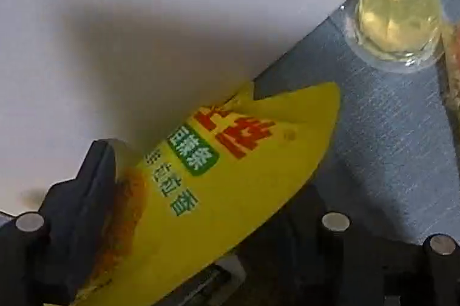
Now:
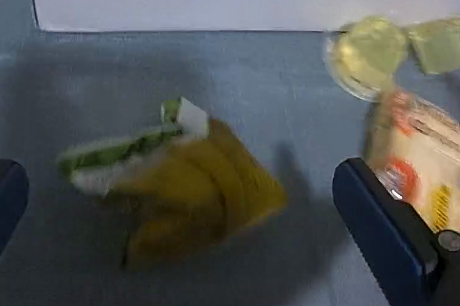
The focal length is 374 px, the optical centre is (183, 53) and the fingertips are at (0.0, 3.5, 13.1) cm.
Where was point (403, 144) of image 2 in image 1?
out of view
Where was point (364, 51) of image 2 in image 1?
[385, 12]
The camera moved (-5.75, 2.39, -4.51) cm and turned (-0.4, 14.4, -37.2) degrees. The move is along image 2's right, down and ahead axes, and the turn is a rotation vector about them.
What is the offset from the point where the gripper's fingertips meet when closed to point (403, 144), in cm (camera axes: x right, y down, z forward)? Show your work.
Same point in image 1: out of view, so can't triangulate
Depth by eye ≈ 15.1 cm
Right of the camera ≈ 10.4 cm
Down from the camera ≈ 4.3 cm
From the fingertips = (right, down, depth) - fingertips = (10.4, 4.3, 15.1) - (0.0, 3.5, 13.1) = (10.4, 0.8, 2.0) cm
Between the fingers? no
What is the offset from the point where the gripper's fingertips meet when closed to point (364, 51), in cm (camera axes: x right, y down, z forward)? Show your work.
Same point in image 1: (385, 12)
Lens distortion: large, but it mostly cancels out here
Corrected for the turn = (385, 12) rotated by (0.4, -14.4, 37.2) degrees = (268, 104)
Shift in x = 268 - 364 = -96 px
Pixels from centre = 268 - 183 = 85 px
Depth = (focal length × move right - pixels from centre × move ahead) / shift = (374 × (-5.75) - 85 × (-4.51)) / (-96) = (-2150.5 - (-383.35)) / (-96) = -1767.15 / (-96) = 18.4 cm
Right of the camera ≈ 9.7 cm
Down from the camera ≈ -0.1 cm
From the fingertips = (right, down, depth) - fingertips = (9.7, -0.1, 18.4) - (0.0, 3.5, 13.1) = (9.7, -3.6, 5.3) cm
Between the fingers? no
